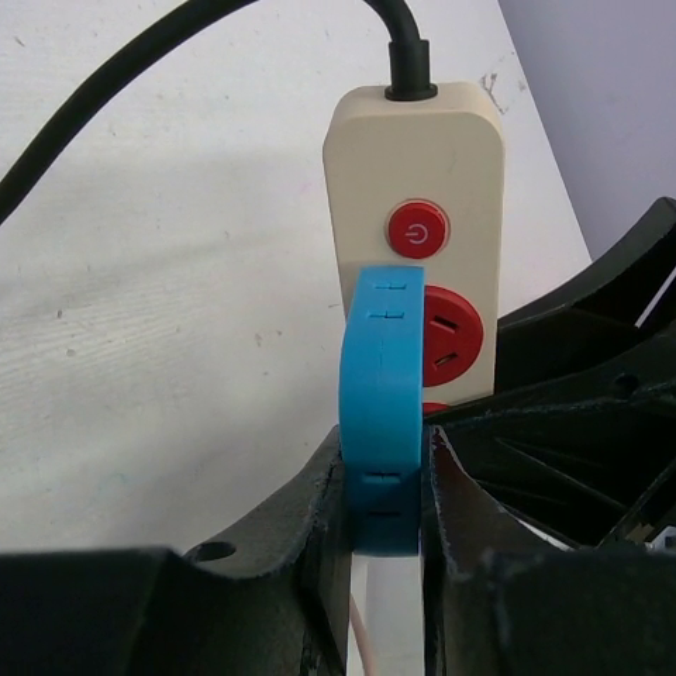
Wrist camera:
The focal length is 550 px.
**Let me know whether the blue plug exceeds 3 centimetres in width. Write 1 for yes and 0 for no.**
0

**Length of the blue plug (longest side)? (in centimeters) Just the number.**
7.0

**How far does the camera sit from the cream socket strip? (in centimeters) Just the number.**
13.3

